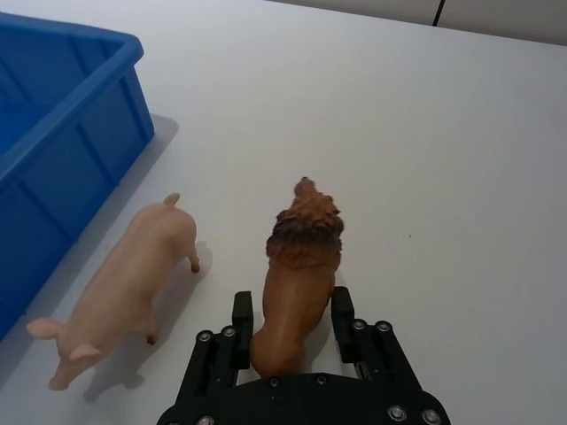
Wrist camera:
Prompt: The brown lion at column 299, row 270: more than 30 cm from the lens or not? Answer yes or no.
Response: No

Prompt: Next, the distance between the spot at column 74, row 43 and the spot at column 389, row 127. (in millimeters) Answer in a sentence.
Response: The vector from the spot at column 74, row 43 to the spot at column 389, row 127 has a length of 234 mm.

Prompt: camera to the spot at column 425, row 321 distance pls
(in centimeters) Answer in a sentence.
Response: From the viewpoint of this photo, the spot at column 425, row 321 is 18.3 cm away.

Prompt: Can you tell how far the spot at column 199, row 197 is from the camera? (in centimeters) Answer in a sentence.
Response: Seen from the camera, the spot at column 199, row 197 lies at a depth of 23.4 cm.

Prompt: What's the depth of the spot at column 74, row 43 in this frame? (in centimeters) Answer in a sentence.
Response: Along the camera's viewing axis, the spot at column 74, row 43 is 23.0 cm out.

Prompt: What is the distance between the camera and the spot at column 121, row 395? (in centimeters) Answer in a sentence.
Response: Relative to the camera, the spot at column 121, row 395 sits at a depth of 16.1 cm.

